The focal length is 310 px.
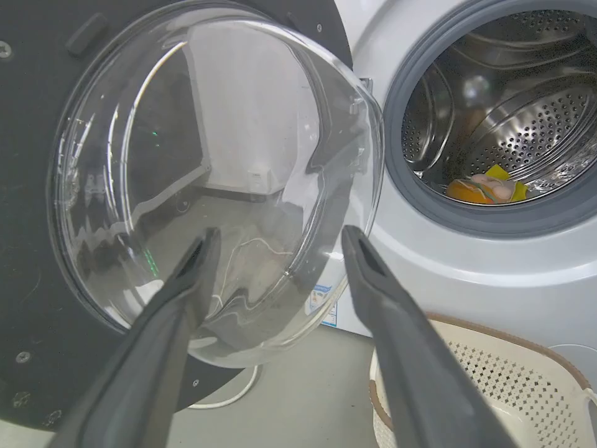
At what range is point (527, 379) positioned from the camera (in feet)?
1.730

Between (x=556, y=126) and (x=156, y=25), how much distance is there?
808mm

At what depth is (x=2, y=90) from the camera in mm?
134

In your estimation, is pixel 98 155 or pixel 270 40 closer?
pixel 98 155

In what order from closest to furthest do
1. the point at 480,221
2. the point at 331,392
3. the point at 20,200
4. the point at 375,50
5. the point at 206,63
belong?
the point at 20,200
the point at 206,63
the point at 375,50
the point at 480,221
the point at 331,392

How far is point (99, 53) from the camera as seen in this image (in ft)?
0.536

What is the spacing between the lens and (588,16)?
338mm

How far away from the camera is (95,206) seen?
7.04 inches

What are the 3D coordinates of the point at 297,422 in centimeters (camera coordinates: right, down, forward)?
(-0.3, 36.7, 56.3)

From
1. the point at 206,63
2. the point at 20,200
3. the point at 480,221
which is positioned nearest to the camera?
the point at 20,200

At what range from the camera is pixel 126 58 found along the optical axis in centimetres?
17.2

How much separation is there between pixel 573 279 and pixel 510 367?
0.619 feet

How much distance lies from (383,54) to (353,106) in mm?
226

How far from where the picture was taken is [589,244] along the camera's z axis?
1.451 ft

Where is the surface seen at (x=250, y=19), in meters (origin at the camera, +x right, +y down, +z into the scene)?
(-0.033, -0.138, 0.199)

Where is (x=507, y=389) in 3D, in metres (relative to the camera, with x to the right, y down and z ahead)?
(0.376, 0.299, 0.553)

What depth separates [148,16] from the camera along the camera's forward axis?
6.91 inches

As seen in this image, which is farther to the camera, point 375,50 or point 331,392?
point 331,392

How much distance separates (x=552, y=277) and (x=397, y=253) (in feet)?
0.764

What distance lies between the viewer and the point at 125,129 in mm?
176

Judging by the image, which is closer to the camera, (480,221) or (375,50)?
(375,50)

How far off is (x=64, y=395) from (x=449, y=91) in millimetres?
859

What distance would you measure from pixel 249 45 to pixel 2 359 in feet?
0.818
